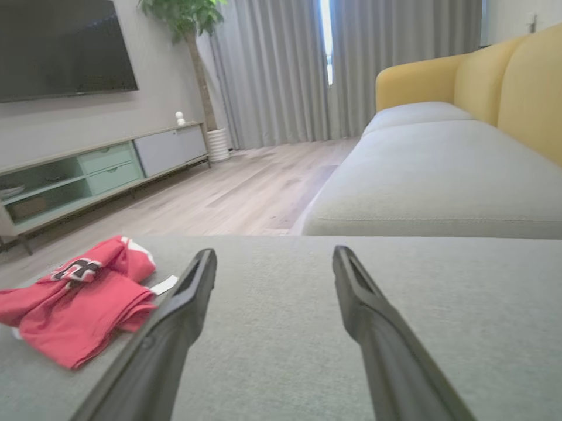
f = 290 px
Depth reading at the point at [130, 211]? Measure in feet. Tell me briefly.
The point at [130, 211] sits 6.9 ft from the camera.
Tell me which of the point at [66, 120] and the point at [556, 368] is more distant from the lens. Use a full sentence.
Between the point at [66, 120] and the point at [556, 368], the object deeper in the scene is the point at [66, 120].
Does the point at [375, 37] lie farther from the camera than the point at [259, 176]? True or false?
True
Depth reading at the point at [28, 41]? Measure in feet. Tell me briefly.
The depth of the point at [28, 41] is 6.0 ft.
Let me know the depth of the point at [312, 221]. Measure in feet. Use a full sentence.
The z-distance from the camera to the point at [312, 221] is 2.1 ft.
